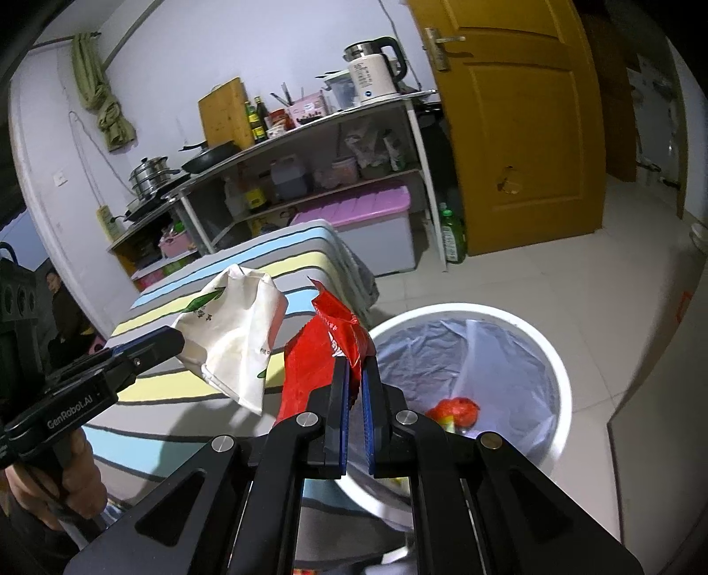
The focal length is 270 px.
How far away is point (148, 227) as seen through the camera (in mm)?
1227

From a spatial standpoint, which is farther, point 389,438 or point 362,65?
point 362,65

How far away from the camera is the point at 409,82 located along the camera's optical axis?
3.225 ft

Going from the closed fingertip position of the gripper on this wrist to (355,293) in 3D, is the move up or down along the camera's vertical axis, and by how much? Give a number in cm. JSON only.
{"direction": "up", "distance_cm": 4.3}

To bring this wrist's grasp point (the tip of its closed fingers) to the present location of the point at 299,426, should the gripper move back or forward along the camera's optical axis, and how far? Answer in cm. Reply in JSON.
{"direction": "back", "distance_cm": 5.6}

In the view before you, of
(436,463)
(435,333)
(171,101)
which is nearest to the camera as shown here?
(436,463)

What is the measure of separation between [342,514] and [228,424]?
0.132 m

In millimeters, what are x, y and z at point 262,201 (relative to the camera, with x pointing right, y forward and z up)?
(-459, 1289, 491)

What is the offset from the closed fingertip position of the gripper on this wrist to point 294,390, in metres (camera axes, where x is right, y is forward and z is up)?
(-0.032, 0.008, -0.013)

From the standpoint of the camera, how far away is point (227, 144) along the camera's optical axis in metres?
1.030

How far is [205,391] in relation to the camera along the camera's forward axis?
259 millimetres

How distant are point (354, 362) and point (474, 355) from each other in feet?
0.827

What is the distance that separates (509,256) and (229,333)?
3.946 ft

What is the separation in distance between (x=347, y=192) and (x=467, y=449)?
1353 millimetres

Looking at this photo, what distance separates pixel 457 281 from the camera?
1054 mm

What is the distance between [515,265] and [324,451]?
3.905 ft

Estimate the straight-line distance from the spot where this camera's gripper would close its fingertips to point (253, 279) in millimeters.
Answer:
88

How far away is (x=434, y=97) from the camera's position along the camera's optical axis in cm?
101.8

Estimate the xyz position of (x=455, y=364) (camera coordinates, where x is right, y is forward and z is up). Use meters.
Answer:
(0.142, 0.346, -0.092)

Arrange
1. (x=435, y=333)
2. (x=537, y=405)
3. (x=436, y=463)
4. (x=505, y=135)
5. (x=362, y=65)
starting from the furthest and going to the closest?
(x=505, y=135) → (x=362, y=65) → (x=435, y=333) → (x=537, y=405) → (x=436, y=463)

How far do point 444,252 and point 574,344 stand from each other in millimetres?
646

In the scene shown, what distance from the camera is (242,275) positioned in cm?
16.5

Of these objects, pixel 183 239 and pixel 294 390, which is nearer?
pixel 294 390

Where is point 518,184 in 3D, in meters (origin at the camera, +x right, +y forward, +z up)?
(0.689, 0.903, 0.467)

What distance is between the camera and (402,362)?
0.343m

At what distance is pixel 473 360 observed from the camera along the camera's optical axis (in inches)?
12.34

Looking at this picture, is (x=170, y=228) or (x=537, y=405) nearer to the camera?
(x=537, y=405)
